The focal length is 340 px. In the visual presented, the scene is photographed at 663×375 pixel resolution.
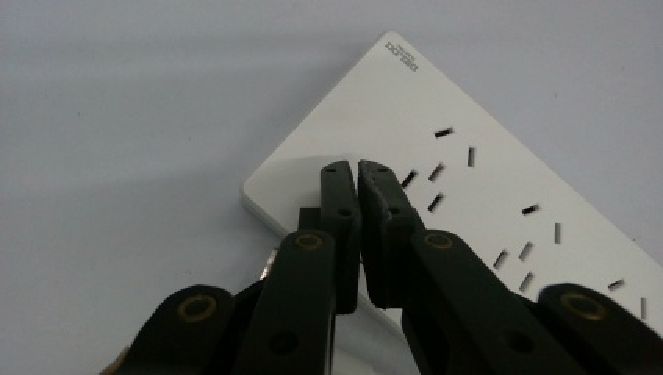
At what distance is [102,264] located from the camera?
4.67 inches

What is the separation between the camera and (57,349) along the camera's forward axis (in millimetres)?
112

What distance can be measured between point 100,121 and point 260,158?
0.060 m

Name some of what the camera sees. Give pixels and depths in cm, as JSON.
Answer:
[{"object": "power strip", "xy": [471, 194], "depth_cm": 12.2}]

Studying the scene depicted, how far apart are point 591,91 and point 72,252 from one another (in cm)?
23.8

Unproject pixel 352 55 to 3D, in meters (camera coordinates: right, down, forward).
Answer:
(0.009, -0.058, 0.149)

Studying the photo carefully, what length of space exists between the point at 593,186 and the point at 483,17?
0.318ft

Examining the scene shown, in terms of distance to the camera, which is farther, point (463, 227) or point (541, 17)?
point (541, 17)

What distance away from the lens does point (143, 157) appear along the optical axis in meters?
0.127

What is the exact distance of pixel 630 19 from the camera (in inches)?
7.11

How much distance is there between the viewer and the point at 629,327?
0.178 feet

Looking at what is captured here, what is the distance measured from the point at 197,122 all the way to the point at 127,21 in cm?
5.0

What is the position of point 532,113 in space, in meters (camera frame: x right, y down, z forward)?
(0.096, -0.036, 0.161)

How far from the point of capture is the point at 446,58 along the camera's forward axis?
15.7 centimetres

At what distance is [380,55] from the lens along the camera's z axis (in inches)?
4.90

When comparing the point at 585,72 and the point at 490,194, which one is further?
the point at 585,72

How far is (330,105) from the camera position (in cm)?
11.9
